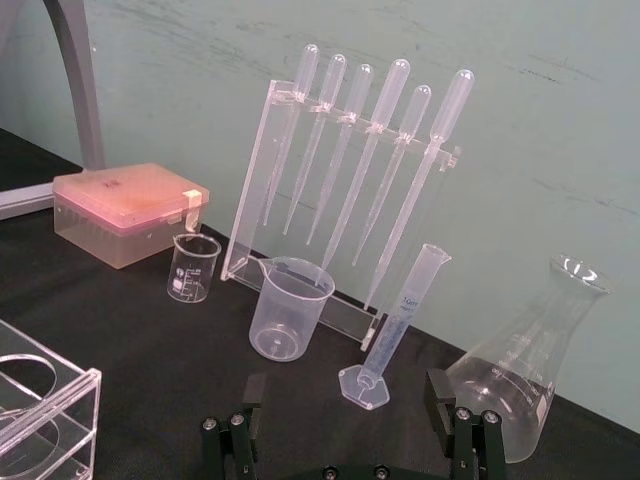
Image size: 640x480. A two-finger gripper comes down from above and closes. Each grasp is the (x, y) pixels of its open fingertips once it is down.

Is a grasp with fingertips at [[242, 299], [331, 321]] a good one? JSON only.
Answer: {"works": true}

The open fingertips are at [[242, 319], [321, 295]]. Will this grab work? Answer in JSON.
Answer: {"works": false, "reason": "blocked"}

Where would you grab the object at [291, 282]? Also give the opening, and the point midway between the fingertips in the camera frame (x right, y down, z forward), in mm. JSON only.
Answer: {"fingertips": [[236, 288], [335, 322]], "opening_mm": 83, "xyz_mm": [-30, 47, 313]}

